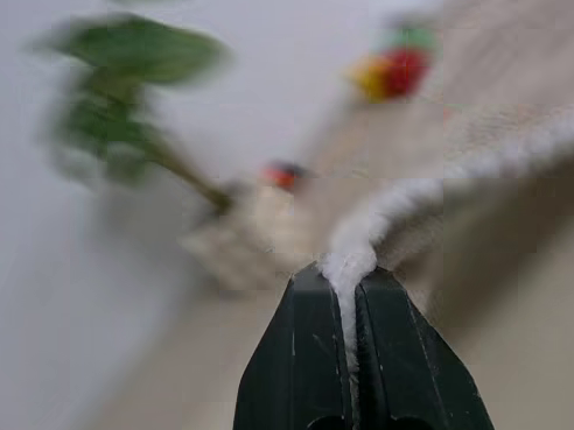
- Determine whether the point at column 287, row 326 is positioned farther from the camera than the point at column 205, row 206. True or false?
- false
- Depth of the point at column 293, row 376 from the viewer?
- about 0.062 m
- I need to know which is nearer the camera, the point at column 397, row 82 or the point at column 399, row 354.
- the point at column 399, row 354
- Any idea how far the point at column 205, row 206 is from the point at column 287, row 326?
- about 0.396 m
- Tell me how far it is between the point at column 293, row 376 and the point at column 396, row 51.
- about 0.500 m
- What is the depth value of the point at column 396, row 51?
- about 0.504 m
- How far does the point at column 364, row 65 lie from the point of view of this shot?
- about 0.547 m
